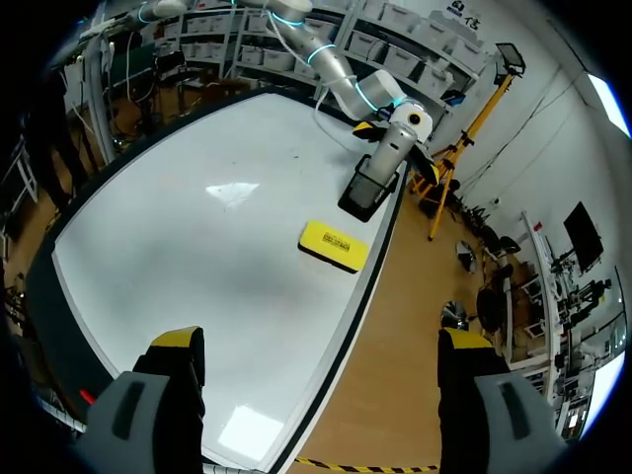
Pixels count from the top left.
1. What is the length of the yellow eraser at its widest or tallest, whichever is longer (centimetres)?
~10.9 centimetres
